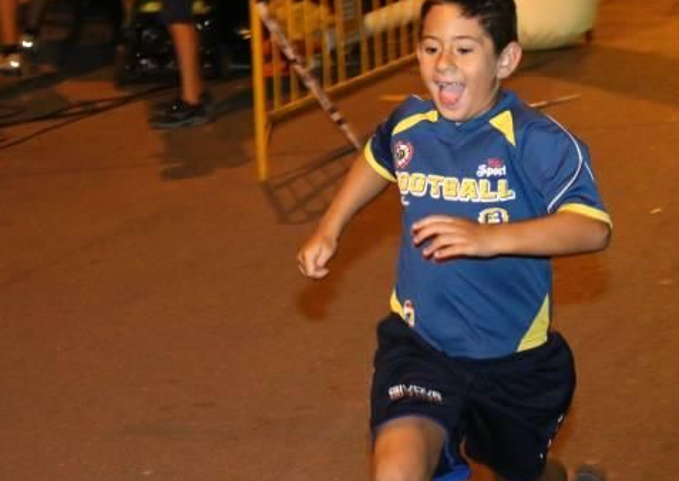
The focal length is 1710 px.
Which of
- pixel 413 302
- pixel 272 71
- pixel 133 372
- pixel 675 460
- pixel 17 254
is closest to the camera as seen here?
pixel 413 302

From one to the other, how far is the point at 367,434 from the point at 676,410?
42.0 inches

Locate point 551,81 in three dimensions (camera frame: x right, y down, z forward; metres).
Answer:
(1.43, -1.07, 11.44)

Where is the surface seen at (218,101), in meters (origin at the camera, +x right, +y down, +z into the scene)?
(-0.79, -0.91, 11.17)

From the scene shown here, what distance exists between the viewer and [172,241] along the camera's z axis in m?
8.03

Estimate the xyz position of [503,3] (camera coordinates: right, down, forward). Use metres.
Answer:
(0.39, -0.56, 4.05)

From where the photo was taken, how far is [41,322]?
22.8 feet

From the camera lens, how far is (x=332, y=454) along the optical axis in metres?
5.53

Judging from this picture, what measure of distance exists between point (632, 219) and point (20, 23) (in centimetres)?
697

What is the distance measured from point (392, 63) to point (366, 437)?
6.22 m

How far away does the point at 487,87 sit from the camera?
4.00 m

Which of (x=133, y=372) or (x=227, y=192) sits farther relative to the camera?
(x=227, y=192)

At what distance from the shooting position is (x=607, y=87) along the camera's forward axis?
1122cm

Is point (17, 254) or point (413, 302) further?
point (17, 254)

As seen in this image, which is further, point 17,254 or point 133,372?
point 17,254

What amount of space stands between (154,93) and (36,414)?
5.79 meters

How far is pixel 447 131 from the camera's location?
4084mm

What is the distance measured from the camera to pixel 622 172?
8991 mm

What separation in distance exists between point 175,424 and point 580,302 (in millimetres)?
1956

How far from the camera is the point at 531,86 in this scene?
37.2 feet

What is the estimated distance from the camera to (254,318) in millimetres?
6921

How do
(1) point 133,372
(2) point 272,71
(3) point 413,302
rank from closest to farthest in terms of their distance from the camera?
1. (3) point 413,302
2. (1) point 133,372
3. (2) point 272,71

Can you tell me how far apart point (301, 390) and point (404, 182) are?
210 cm
